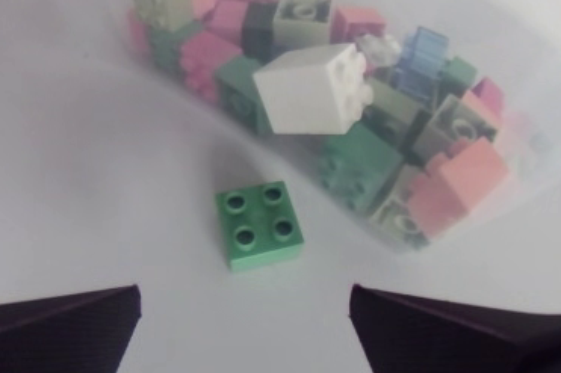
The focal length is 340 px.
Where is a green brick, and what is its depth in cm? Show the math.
Pixel: (257, 218)
Opposite edges: (222, 234), (295, 218)
Size in the image = sqrt((295 - 222)^2 + (234 - 218)^2) = 75 px
True size ≈ 3.0 cm
Distance from the camera = focal length * true size / size in the image = 340 * 3.0 / 75 = 13.6 cm
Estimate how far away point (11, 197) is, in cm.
16.8
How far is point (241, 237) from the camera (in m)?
0.14
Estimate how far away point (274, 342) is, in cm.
13.8
